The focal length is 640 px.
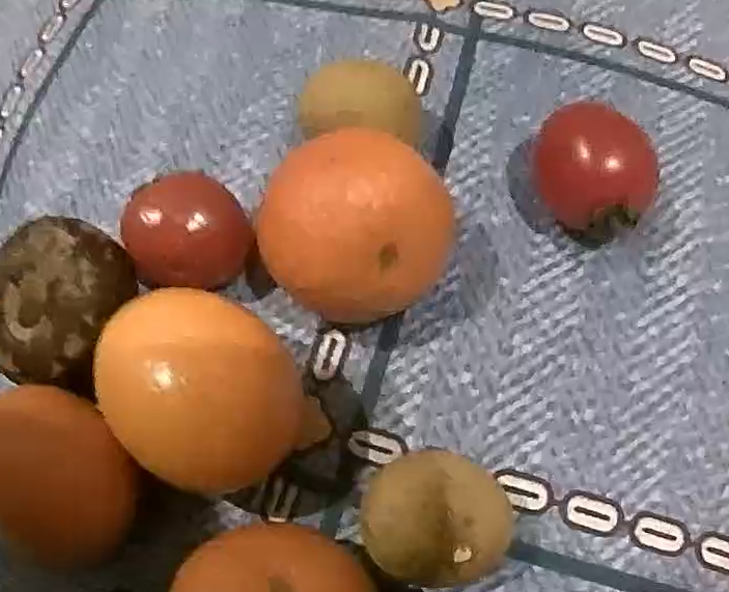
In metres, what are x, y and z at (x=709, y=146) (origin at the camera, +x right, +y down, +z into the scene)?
(0.092, -0.044, 0.151)

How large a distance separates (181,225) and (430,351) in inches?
2.36

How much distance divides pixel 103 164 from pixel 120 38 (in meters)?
0.051

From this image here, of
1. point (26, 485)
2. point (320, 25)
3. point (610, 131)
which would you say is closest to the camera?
point (26, 485)

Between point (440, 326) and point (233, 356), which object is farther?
point (440, 326)

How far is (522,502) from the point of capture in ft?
0.403

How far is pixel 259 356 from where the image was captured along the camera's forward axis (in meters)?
0.114

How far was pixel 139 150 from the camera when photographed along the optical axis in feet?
0.555

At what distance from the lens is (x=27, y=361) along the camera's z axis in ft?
0.429

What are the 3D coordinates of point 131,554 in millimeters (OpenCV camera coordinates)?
(-51, 56, 126)

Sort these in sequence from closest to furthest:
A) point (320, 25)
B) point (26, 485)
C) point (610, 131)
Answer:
point (26, 485) → point (610, 131) → point (320, 25)

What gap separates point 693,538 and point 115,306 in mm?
134

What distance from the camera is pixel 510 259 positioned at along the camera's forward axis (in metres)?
0.144

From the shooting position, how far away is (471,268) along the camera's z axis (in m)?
0.144

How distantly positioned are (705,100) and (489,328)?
0.097 meters

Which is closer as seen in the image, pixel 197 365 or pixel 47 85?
pixel 197 365

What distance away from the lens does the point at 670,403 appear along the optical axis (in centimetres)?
12.7

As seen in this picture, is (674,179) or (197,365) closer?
(197,365)

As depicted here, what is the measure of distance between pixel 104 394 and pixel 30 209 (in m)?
0.084

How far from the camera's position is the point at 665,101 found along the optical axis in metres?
0.157

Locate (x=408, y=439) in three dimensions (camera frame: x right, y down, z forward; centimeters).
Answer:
(0.9, 2.9, 13.1)

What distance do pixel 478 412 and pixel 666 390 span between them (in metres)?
0.043

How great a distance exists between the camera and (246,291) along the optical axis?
14.8cm
